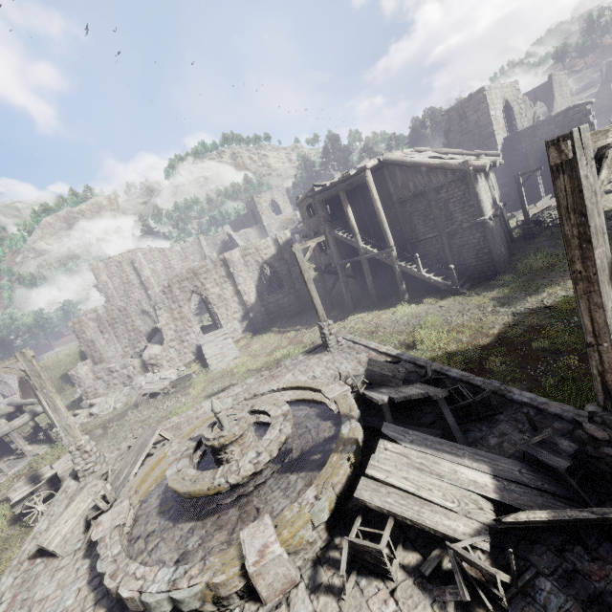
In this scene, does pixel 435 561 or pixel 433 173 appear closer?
pixel 435 561

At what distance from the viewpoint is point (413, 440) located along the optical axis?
5352 millimetres

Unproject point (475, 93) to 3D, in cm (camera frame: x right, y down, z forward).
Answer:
(1481, -1857, 2670)

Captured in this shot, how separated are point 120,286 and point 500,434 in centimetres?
4626

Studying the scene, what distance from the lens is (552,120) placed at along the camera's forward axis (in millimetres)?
24281

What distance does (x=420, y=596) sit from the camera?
13.1 feet

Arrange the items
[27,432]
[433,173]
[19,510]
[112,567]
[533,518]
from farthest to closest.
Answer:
[27,432] > [433,173] > [19,510] > [112,567] > [533,518]

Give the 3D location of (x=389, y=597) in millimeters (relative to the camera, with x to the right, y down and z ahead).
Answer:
(1120, 3899, 4098)

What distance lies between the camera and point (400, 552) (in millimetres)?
4516

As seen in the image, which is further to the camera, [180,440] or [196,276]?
[196,276]

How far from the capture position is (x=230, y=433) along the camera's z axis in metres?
6.86

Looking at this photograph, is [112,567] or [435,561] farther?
[112,567]

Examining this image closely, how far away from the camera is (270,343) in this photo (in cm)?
2467

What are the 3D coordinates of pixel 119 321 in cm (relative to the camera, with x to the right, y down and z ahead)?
(-2022, 171, 3309)

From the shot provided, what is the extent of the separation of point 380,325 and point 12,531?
18.9 metres

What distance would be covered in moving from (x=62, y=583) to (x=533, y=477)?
9.34m

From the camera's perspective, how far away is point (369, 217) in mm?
22844

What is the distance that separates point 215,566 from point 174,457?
338 cm

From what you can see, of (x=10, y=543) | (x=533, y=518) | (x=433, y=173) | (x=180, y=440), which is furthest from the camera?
(x=433, y=173)

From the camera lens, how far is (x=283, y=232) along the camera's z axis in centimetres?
2789

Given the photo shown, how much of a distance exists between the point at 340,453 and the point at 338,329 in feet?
48.5

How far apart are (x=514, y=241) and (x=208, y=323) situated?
2893cm

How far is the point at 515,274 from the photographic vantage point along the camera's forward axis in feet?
56.4
